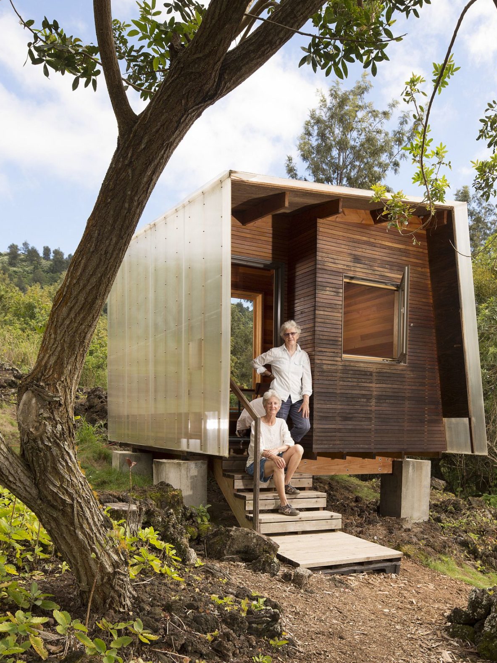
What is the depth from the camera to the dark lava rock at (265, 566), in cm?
543.0
